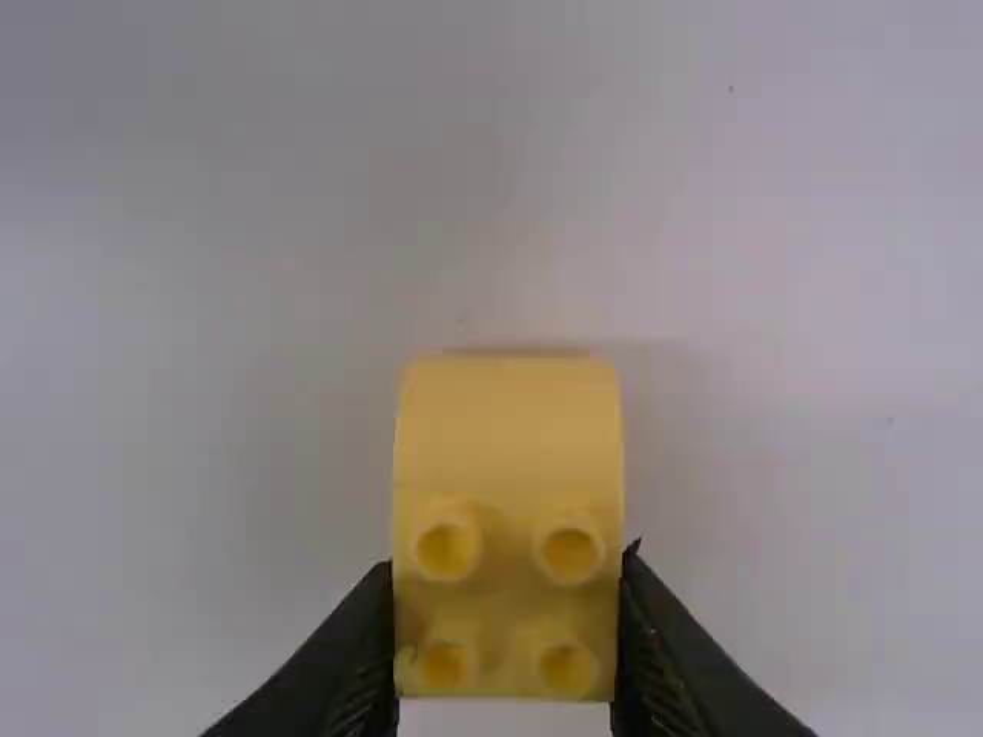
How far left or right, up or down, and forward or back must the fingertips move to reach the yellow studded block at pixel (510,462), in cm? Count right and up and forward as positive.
+0.0, +2.5, +0.0
